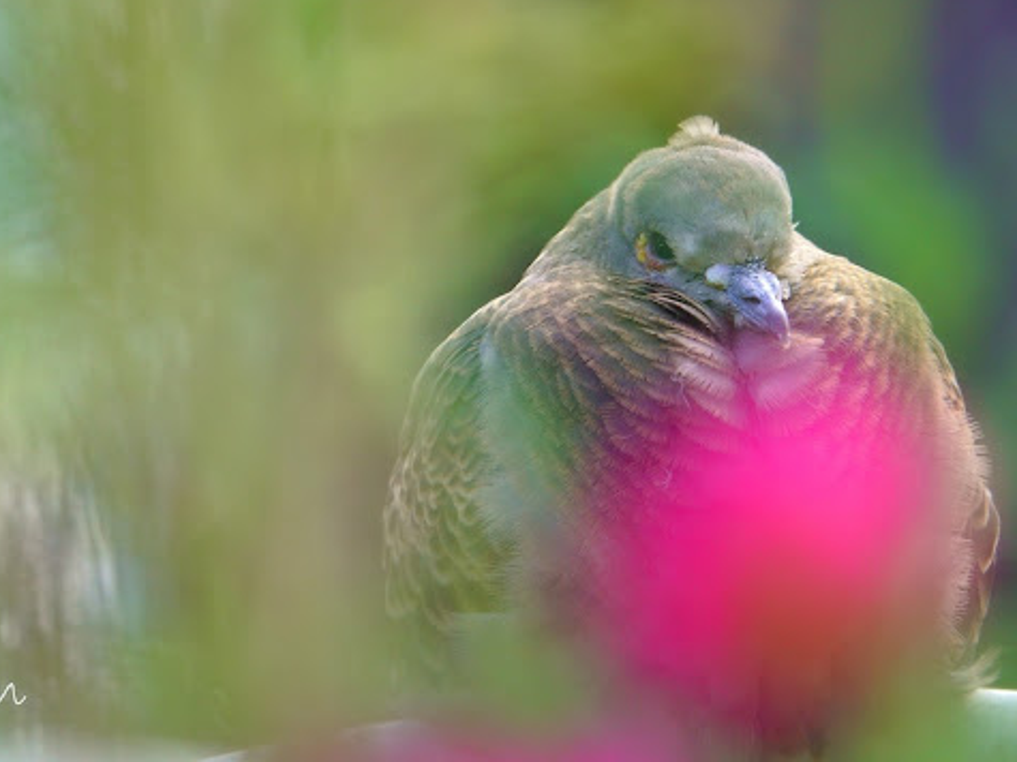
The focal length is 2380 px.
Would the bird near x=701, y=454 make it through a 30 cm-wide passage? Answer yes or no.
yes

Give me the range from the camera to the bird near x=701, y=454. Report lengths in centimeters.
45.5 cm

